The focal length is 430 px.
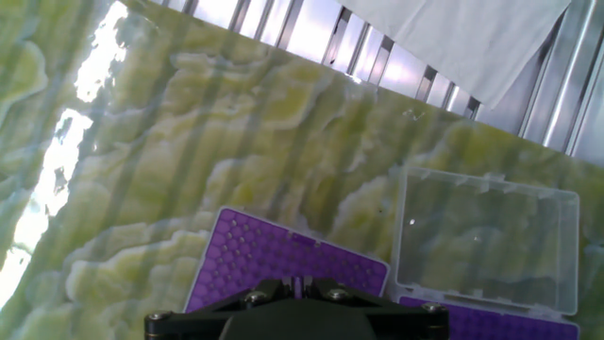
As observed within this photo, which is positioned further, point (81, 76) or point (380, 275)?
point (81, 76)

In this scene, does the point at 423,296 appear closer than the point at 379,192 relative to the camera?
Yes

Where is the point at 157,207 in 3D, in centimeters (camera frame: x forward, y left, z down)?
(33.8, 11.7, 3.2)

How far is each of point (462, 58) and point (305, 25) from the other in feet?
0.422

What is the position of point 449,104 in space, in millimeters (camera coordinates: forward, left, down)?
(340, -115, -49)

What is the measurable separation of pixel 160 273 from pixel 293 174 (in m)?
0.130

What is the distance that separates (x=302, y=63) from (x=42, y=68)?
20.9cm

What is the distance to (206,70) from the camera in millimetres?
342

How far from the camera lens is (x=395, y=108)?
33.9cm

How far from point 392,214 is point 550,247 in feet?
0.408

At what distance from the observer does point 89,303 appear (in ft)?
1.101

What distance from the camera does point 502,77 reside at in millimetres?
340

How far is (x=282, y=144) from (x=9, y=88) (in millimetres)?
225

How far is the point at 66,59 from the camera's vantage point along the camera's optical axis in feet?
1.129

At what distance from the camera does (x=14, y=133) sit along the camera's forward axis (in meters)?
0.342

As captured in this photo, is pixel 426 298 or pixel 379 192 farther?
pixel 379 192

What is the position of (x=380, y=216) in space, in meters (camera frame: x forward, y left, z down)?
(0.335, -0.060, 0.040)

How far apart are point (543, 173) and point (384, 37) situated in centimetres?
16.4

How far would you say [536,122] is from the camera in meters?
0.339

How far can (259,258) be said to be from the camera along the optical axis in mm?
290

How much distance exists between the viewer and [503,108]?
1.114ft
